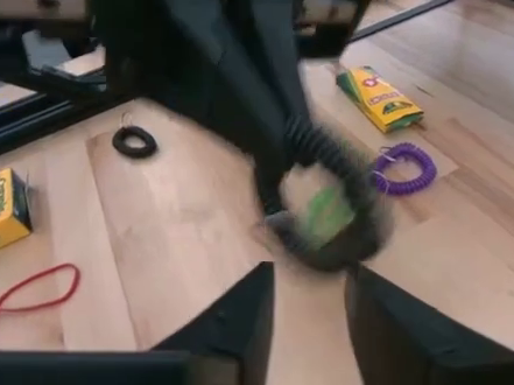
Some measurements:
(1) find the forward offset of the black coil from the fingertips along the gripper's axis
In centimetres, please. Roughly is fine. Number only.
Solution: 2
(2) In the wrist-mounted camera's frame, is an up or a down shift needed to point at the black coil?
Solution: up
